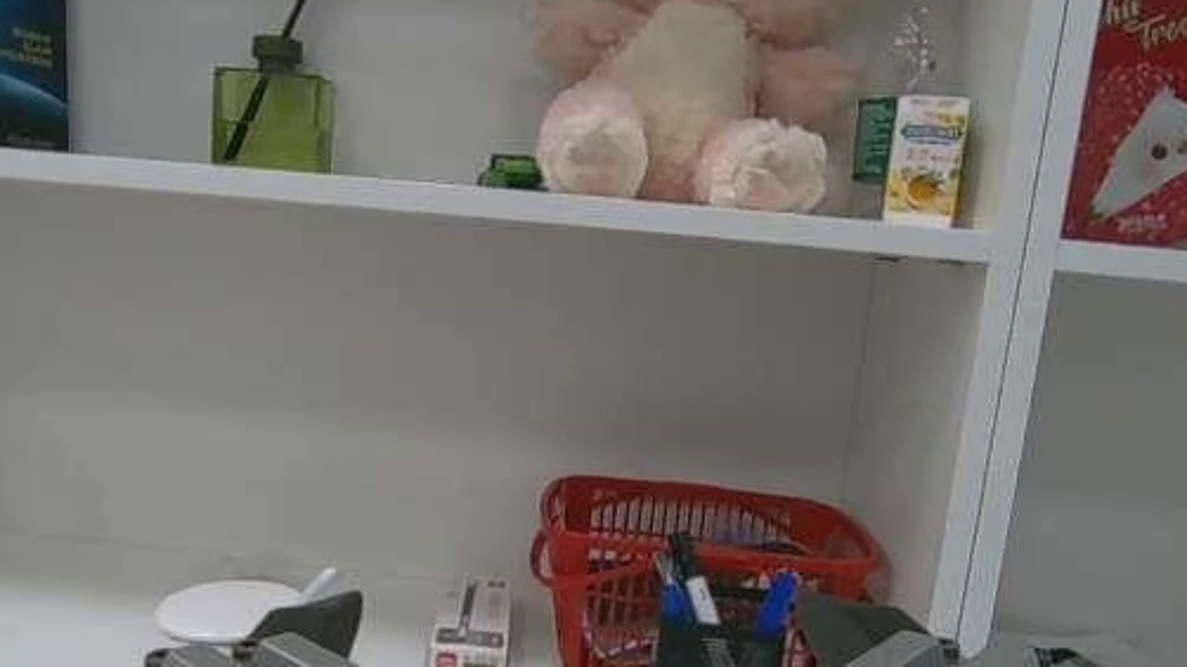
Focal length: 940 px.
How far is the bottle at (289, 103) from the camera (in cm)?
74.9
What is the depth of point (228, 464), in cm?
82.6
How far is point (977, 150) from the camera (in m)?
0.562
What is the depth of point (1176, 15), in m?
0.643
